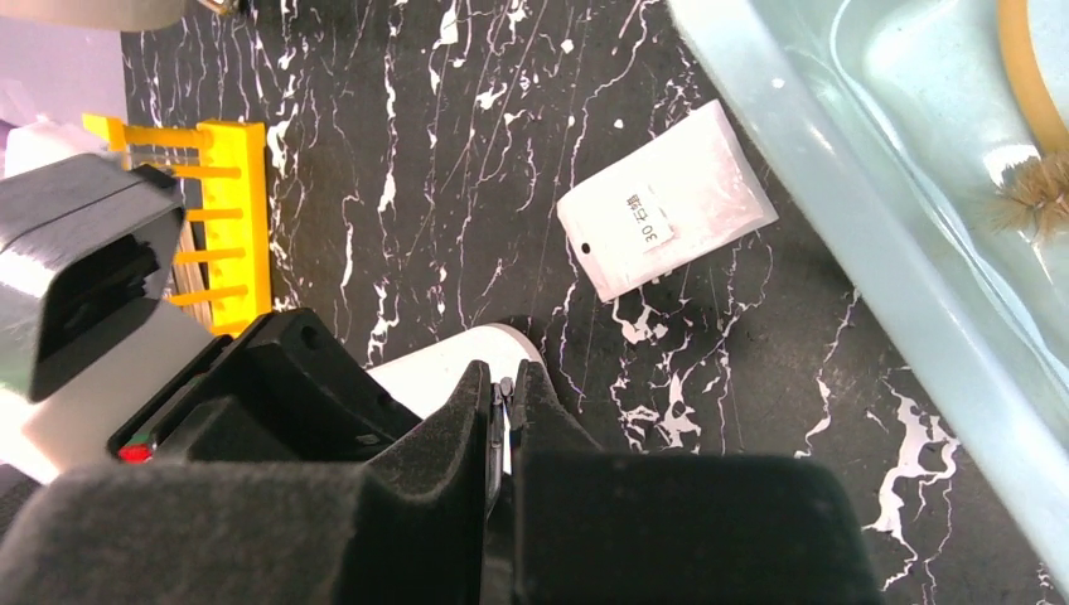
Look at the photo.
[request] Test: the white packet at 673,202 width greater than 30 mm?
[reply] Yes
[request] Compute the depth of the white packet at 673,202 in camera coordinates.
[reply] 254 mm
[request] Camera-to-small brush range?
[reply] 182 mm
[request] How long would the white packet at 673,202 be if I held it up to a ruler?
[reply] 93 mm
